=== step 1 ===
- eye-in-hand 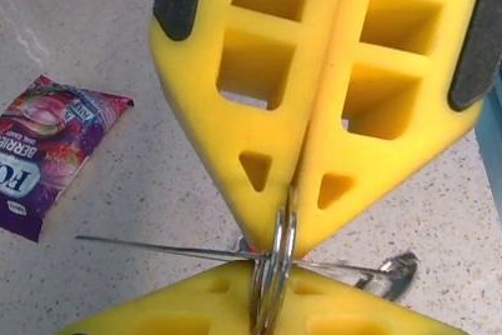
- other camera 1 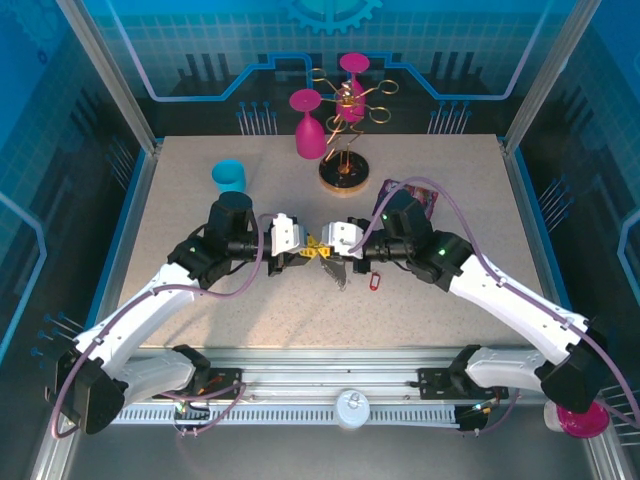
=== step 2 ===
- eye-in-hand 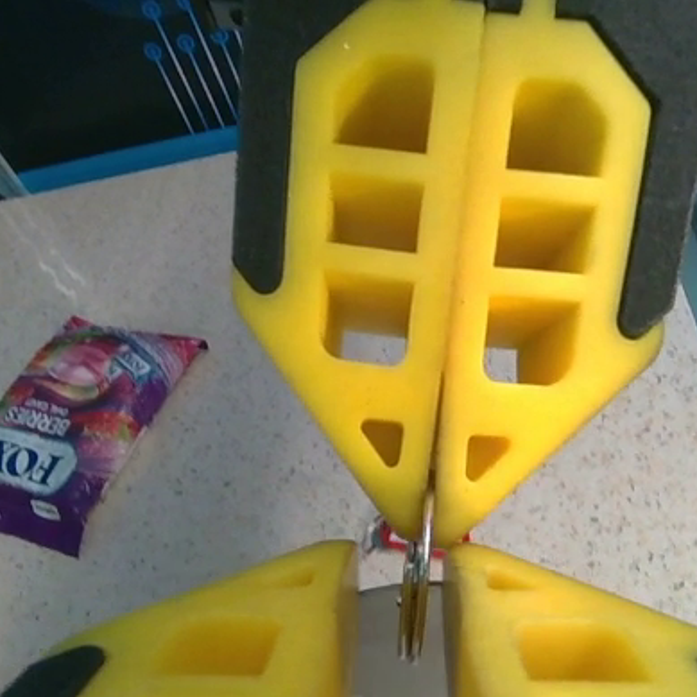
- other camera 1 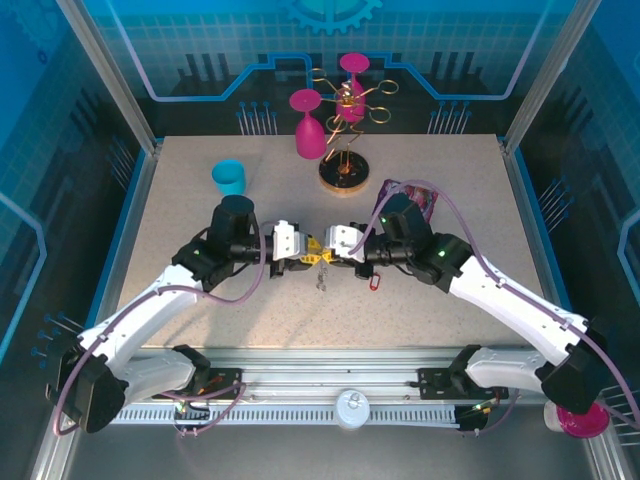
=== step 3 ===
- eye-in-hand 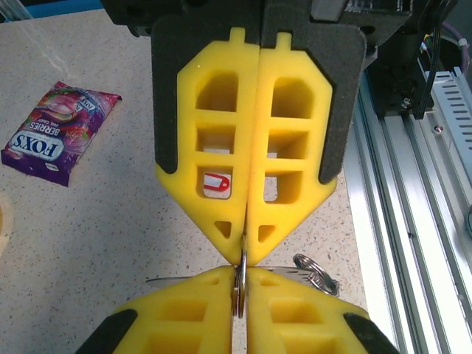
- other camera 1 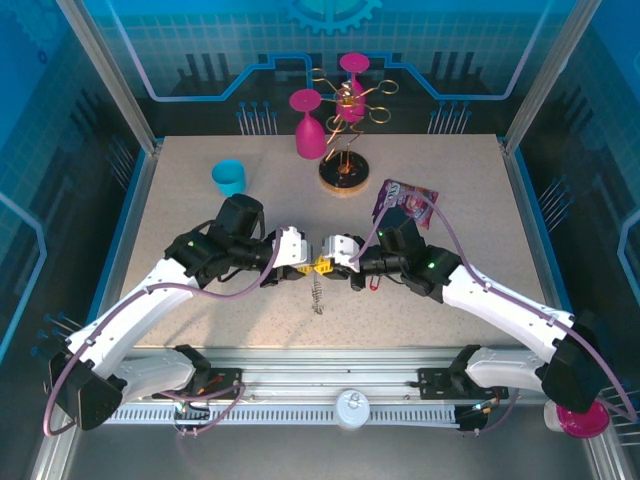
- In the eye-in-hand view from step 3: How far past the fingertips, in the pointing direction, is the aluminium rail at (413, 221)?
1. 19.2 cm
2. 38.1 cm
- 1. 19.2 cm
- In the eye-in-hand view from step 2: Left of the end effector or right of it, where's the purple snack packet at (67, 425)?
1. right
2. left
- 2. left
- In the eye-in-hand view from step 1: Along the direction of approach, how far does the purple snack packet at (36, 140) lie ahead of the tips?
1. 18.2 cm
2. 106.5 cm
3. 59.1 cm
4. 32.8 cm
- 4. 32.8 cm
